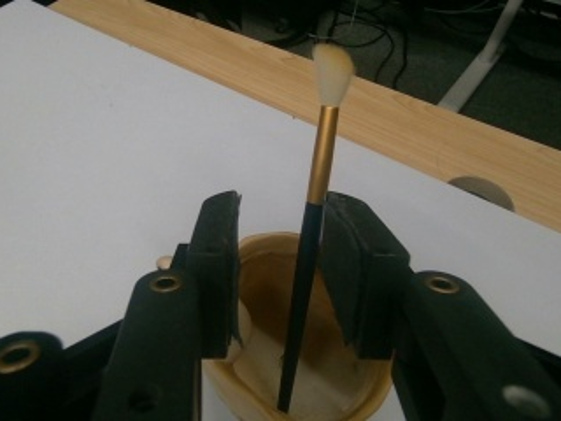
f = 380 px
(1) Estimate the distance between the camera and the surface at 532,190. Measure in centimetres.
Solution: 29.7 centimeters
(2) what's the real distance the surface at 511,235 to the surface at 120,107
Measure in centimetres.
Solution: 31.0 centimeters
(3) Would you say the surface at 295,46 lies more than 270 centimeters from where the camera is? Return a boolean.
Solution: false
